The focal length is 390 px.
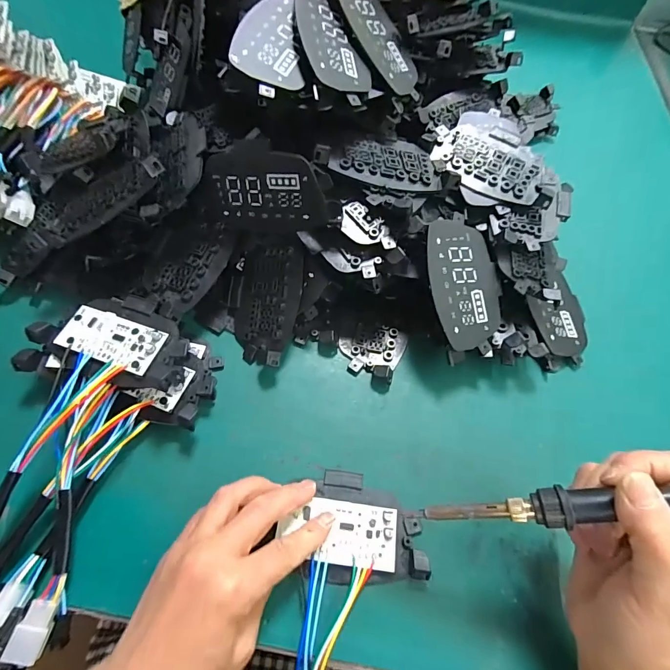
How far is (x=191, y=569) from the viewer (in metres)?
0.208

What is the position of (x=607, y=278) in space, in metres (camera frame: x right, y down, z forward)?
(0.322, -0.067, 0.459)

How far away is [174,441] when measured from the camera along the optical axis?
296mm

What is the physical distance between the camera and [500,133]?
0.357m

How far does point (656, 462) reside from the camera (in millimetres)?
197

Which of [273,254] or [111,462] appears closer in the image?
[111,462]

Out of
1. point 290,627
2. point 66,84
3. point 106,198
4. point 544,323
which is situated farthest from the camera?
point 66,84

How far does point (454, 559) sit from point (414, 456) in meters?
0.072

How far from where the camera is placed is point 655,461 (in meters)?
0.197

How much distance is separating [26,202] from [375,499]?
15.66 inches

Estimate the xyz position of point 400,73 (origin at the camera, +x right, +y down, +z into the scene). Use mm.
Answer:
(56, -221, 328)

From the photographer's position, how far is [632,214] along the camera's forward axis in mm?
463

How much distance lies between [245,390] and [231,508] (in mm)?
99

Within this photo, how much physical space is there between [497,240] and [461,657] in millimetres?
301

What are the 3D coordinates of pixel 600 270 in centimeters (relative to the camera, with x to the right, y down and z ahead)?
(31.9, -7.8, 46.7)

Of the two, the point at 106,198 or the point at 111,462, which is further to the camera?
the point at 106,198

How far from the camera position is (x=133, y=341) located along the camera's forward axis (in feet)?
0.947

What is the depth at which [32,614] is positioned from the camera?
229mm

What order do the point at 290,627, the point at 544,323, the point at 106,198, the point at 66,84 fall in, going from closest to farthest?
the point at 290,627
the point at 106,198
the point at 544,323
the point at 66,84

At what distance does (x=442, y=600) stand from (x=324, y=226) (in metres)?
0.277

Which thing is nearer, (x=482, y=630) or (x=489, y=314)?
(x=482, y=630)

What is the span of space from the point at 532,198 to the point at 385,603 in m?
0.333

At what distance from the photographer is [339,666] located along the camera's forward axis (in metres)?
0.237
